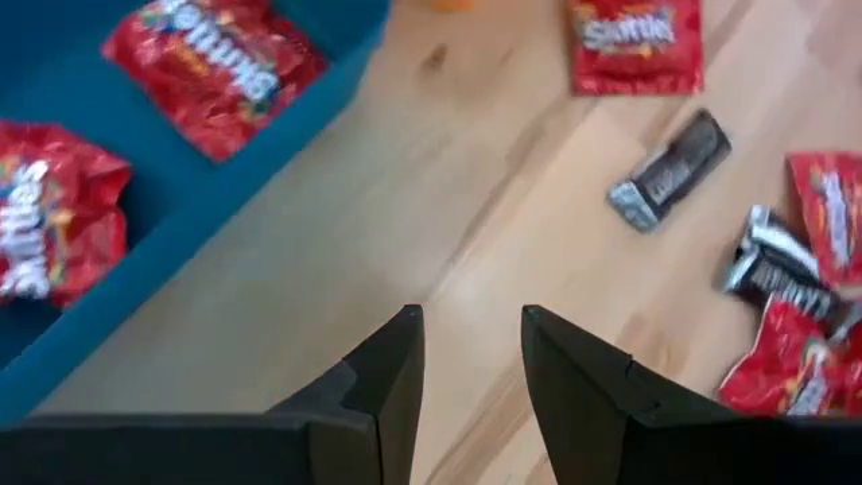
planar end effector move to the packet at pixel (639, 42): 10 cm right; 8 cm up.
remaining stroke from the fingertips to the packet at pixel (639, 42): 17 cm.
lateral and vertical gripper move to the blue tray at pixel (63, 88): 18 cm left; 6 cm up.
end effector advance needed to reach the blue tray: 11 cm.
